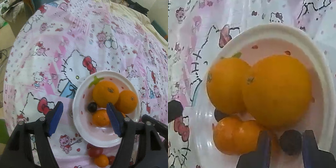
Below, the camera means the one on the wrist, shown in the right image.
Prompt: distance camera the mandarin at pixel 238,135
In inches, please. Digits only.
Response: 7.3

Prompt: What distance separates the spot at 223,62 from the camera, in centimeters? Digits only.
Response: 21.2

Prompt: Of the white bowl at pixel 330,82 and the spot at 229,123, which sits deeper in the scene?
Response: spot at 229,123

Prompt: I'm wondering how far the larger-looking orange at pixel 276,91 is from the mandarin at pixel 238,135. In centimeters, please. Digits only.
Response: 6.4

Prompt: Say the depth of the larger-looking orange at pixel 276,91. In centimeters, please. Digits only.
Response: 15.2

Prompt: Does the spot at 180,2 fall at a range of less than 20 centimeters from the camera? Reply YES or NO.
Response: NO

